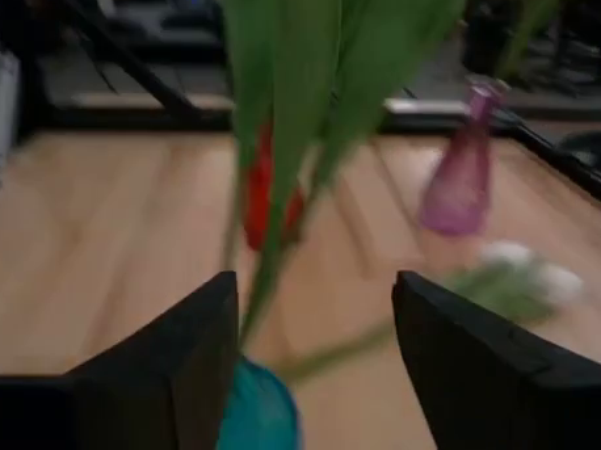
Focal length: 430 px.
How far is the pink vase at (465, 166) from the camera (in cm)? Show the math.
Real size ~ 14.7 cm
Endpoints: (446, 234), (490, 82)
Apparent size = sqrt((490 - 446)**2 + (234 - 82)**2) = 158 px
Distance = focal length * real size / apparent size = 430 * 14.7 / 158 = 40.0 cm
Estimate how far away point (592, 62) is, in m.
3.858
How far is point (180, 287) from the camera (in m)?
0.346
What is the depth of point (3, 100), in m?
0.539
